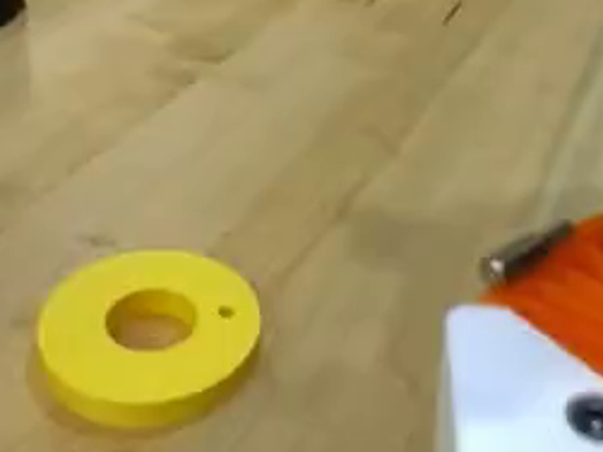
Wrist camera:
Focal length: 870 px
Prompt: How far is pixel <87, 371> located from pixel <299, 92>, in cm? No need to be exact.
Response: About 27 centimeters.

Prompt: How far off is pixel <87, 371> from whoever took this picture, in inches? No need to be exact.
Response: About 14 inches.

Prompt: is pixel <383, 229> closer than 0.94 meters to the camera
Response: Yes.

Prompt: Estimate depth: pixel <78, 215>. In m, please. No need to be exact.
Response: About 0.45 meters.

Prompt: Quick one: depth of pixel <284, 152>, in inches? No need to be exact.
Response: About 20 inches.

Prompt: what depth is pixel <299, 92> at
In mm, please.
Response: About 563 millimeters.

